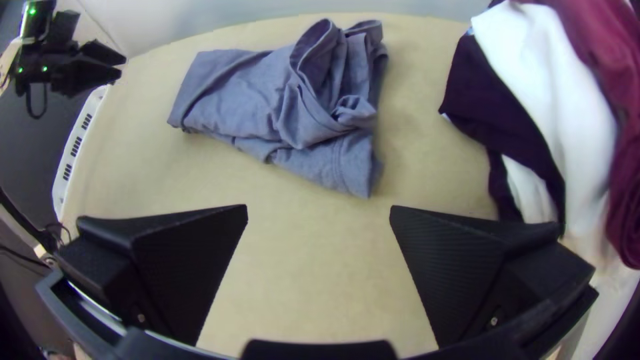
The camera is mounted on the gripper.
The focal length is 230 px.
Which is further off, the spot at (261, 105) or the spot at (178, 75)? The spot at (178, 75)
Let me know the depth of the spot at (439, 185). 20.6 cm
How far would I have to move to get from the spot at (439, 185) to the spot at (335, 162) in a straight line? 10.9 cm
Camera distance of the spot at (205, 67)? 28.5 cm
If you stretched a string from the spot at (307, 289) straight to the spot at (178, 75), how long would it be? 46.4 cm
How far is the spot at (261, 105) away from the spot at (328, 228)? 14.6 cm
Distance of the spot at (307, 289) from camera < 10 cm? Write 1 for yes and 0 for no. 0
